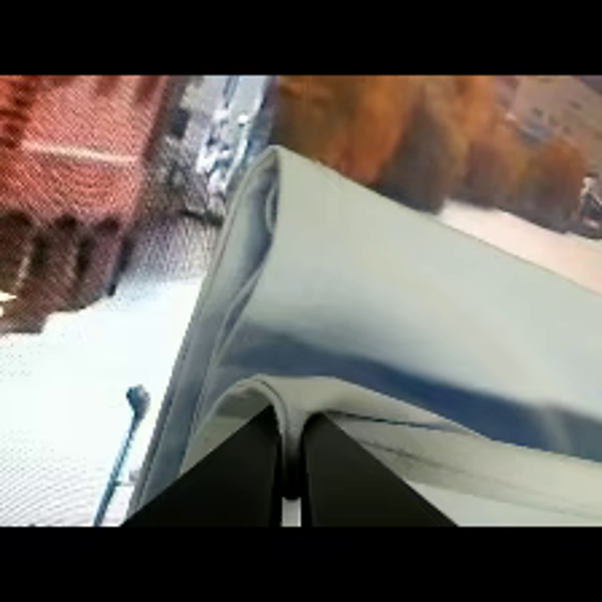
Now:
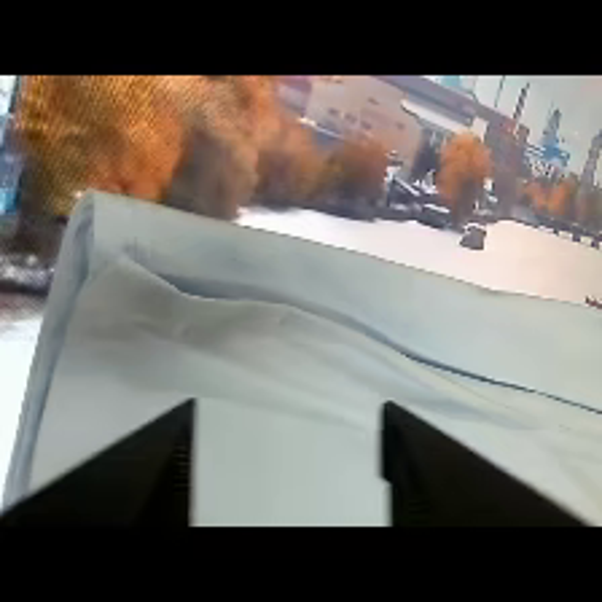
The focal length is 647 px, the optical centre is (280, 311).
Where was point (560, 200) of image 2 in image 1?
out of view
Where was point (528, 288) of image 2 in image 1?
out of view
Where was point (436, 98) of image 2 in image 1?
out of view
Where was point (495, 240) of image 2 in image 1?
out of view
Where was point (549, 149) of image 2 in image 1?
out of view
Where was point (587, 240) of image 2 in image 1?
out of view
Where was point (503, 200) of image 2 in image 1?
out of view
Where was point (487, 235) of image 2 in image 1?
out of view
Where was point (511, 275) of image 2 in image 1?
out of view
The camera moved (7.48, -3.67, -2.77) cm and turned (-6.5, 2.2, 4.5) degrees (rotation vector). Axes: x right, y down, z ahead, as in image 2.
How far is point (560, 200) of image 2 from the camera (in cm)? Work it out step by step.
Match in image 1: out of view, so can't triangulate
Estimated depth: about 41.3 cm
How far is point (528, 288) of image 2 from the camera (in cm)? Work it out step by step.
Match in image 1: out of view, so can't triangulate
Estimated depth: about 41.9 cm
